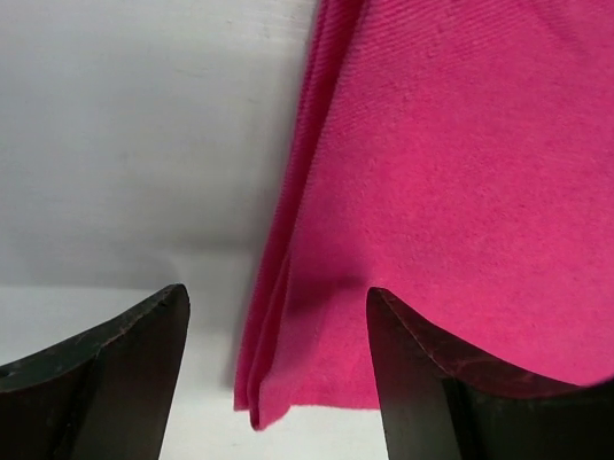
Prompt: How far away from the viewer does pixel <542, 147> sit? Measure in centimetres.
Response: 13.7 cm

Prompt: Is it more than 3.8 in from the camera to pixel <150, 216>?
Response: yes

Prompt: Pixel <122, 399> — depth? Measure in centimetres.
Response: 9.4 cm

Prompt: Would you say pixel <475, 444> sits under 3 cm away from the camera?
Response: no

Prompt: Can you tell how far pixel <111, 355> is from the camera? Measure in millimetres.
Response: 89 mm

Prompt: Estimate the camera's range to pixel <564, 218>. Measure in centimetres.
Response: 15.6 cm

